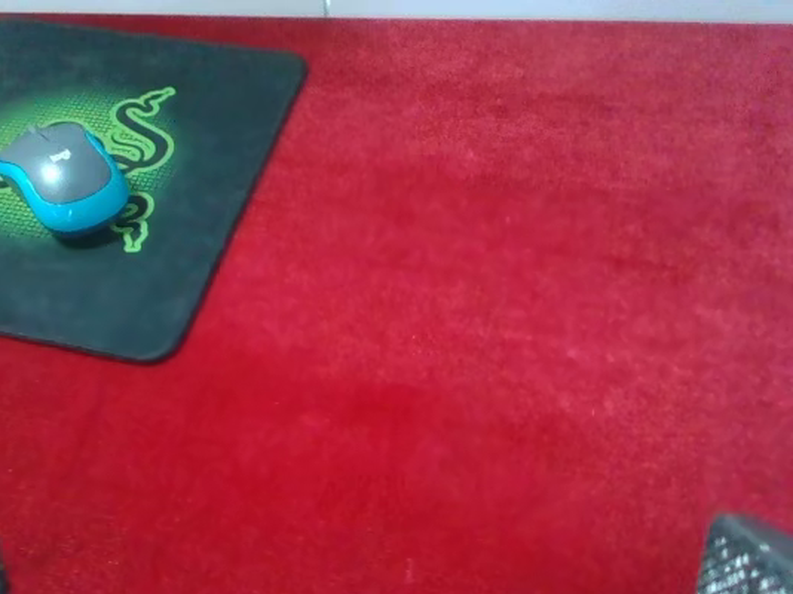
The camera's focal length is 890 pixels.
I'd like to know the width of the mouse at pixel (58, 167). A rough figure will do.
3 in
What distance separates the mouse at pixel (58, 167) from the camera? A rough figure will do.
20 in
